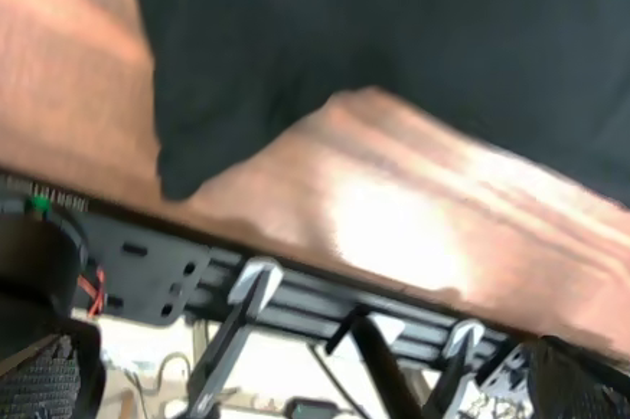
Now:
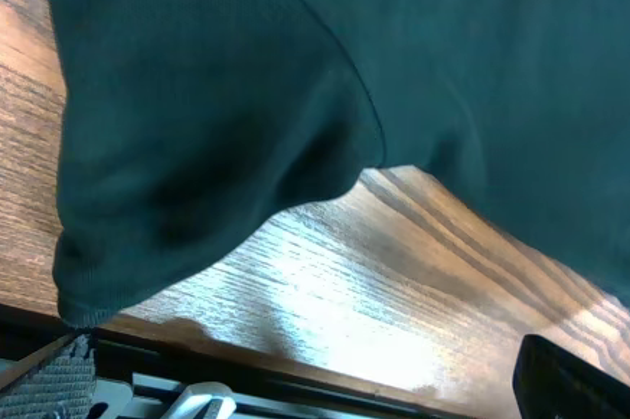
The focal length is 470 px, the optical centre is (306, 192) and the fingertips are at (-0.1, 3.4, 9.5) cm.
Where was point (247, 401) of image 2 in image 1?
[294, 277]
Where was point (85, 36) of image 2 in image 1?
[161, 28]
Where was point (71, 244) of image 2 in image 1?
[164, 152]
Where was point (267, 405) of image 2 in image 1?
[310, 283]
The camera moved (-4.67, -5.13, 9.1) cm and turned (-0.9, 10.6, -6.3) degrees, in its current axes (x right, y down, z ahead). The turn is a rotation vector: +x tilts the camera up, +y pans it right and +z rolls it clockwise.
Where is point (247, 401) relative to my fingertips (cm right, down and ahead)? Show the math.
Match in image 1: (294, 277)
Lens distortion: small
Without the rotation = (294, 277) rotated by (0.9, -10.6, 6.3) degrees = (197, 265)
Disparity in y = 265 - 401 = -136 px
Pixels from centre = 265 - 192 = 73 px
Depth = (focal length × move down - pixels from centre × move ahead) / disparity = (470 × (-5.13) - 73 × 9.1) / (-136) = (-2411.1 - 664.3) / (-136) = -3075.4 / (-136) = 22.6 cm
Right of the camera = (x - centre x) × depth / focal length = (247 - 306) × 22.6 / 470 = -2.8 cm
Down from the camera = (y - centre y) × depth / focal length = (401 - 192) × 22.6 / 470 = 10.0 cm
From the fingertips = (right, down, depth) - fingertips = (-2.8, 10.0, 22.6) - (-0.1, 3.4, 9.5) = (-2.7, 6.6, 13.1) cm
Between the fingers? no
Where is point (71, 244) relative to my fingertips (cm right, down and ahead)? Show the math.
Match in image 1: (164, 152)
Lens distortion: small
Without the rotation = (164, 152) rotated by (0.9, -10.6, 6.3) degrees = (68, 120)
Disparity in y = 120 - 244 = -124 px
Pixels from centre = 120 - 192 = -72 px
Depth = (focal length × move down - pixels from centre × move ahead) / disparity = (470 × (-5.13) - (-72) × 9.1) / (-124) = (-2411.1 - (-655.2)) / (-124) = -1755.9 / (-124) = 14.2 cm
Right of the camera = (x - centre x) × depth / focal length = (71 - 306) × 14.2 / 470 = -7.1 cm
Down from the camera = (y - centre y) × depth / focal length = (244 - 192) × 14.2 / 470 = 1.6 cm
From the fingertips = (right, down, depth) - fingertips = (-7.1, 1.6, 14.2) - (-0.1, 3.4, 9.5) = (-7.0, -1.8, 4.7) cm
Between the fingers? no
